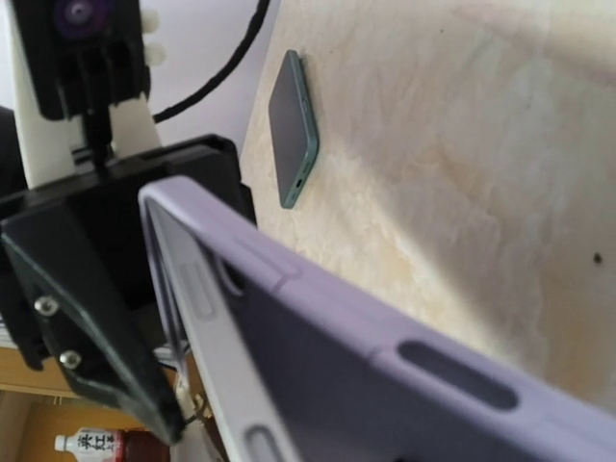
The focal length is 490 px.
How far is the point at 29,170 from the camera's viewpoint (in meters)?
0.160

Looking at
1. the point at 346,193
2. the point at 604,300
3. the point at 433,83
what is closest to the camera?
the point at 604,300

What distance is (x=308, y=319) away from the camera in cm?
7.5

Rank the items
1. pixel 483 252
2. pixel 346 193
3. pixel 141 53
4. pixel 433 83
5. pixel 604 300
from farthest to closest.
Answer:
pixel 346 193 → pixel 433 83 → pixel 483 252 → pixel 141 53 → pixel 604 300

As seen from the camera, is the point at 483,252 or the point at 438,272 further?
the point at 438,272

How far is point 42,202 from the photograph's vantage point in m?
0.138

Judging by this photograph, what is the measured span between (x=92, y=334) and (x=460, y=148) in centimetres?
14.6

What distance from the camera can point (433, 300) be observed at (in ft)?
0.619

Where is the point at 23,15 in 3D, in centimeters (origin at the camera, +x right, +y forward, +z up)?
(-7.2, 11.0, 5.5)

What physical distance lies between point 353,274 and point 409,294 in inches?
2.33

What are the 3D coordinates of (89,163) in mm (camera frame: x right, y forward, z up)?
(-77, 168, 25)

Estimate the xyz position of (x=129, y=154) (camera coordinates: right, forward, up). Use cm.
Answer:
(-6.4, 17.5, 2.8)

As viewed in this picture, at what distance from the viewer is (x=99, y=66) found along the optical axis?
0.131 m

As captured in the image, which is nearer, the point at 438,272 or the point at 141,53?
the point at 141,53

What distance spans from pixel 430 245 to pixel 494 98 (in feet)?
0.208

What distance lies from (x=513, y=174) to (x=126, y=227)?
127 millimetres

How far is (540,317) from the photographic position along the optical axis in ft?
0.442

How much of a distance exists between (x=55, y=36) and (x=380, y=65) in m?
0.189

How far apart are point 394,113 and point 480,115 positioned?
0.073 metres

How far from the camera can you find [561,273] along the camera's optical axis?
130 millimetres

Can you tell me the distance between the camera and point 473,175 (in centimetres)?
17.6

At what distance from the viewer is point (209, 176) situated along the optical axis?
0.154 meters

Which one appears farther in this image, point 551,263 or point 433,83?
point 433,83
